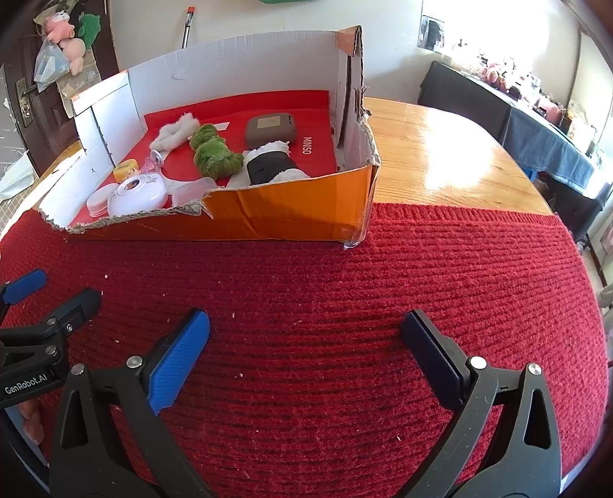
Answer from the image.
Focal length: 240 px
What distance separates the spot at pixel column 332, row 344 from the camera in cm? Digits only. 10.5
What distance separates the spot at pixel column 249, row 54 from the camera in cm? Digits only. 19.1
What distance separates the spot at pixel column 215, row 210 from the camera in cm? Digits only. 9.8
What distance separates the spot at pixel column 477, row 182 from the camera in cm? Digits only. 18.7
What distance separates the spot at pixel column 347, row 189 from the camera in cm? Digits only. 9.8
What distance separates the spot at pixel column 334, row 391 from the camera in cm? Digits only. 9.3
